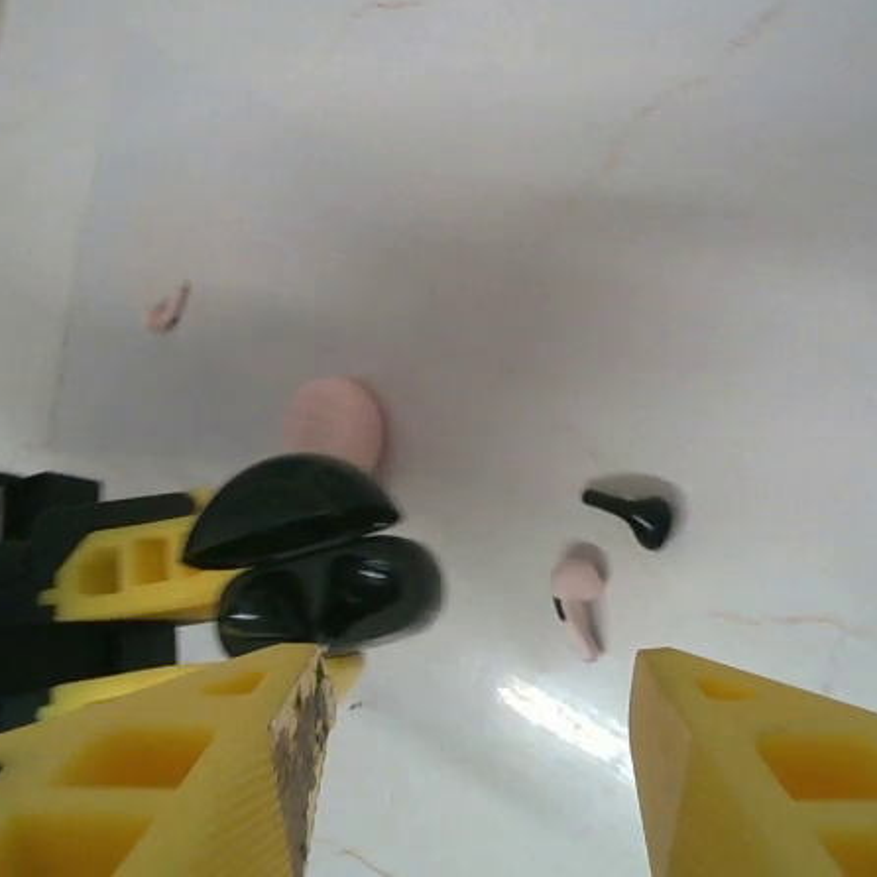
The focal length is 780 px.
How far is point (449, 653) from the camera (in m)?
0.288
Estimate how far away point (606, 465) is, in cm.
25.5
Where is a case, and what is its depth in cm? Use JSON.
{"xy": [335, 592], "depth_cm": 15.6}
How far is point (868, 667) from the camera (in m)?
0.205
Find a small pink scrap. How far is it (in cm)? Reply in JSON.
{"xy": [168, 309], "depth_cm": 41.0}
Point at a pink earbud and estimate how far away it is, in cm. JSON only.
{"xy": [577, 596], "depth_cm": 25.3}
